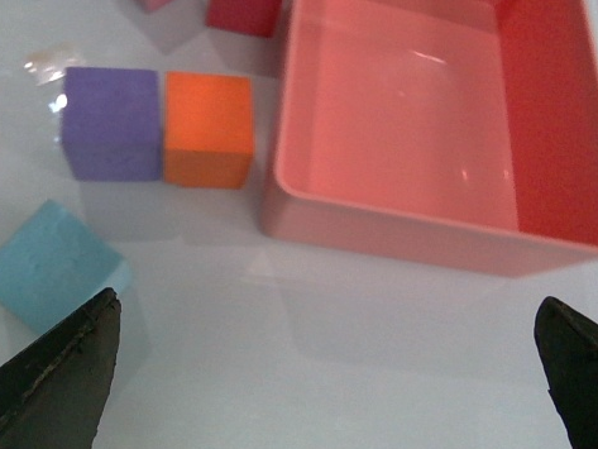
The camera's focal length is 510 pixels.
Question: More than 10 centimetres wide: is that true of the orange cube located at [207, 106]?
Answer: No.

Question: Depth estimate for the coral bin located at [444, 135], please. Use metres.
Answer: 0.457 metres.

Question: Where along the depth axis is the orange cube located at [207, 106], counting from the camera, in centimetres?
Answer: 34.3 centimetres.

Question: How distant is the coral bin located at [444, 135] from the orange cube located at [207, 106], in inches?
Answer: 9.0 inches.

